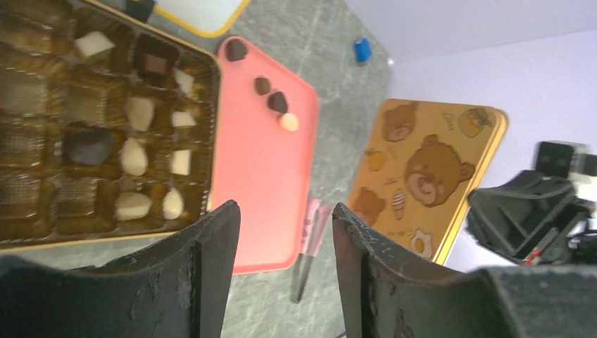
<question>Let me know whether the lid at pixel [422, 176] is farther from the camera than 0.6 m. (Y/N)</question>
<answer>N.</answer>
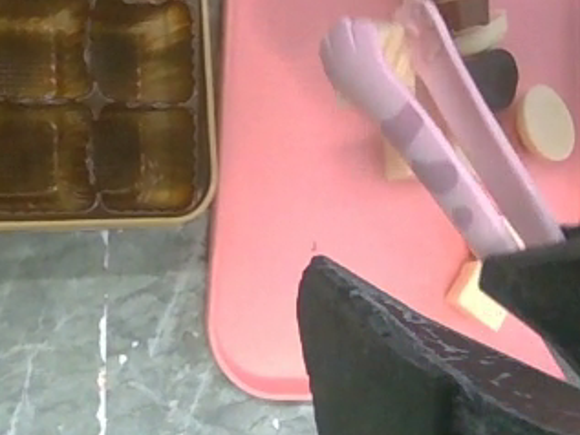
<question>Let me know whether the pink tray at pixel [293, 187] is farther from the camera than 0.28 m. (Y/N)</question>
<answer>Y.</answer>
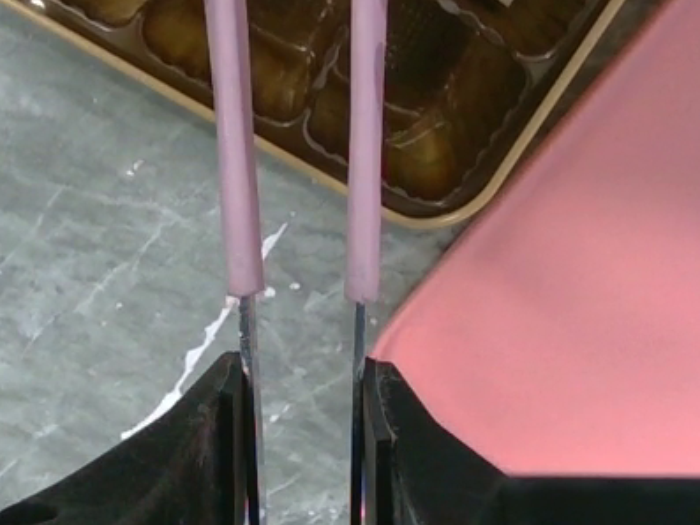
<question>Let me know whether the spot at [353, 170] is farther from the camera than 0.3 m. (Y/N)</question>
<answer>N.</answer>
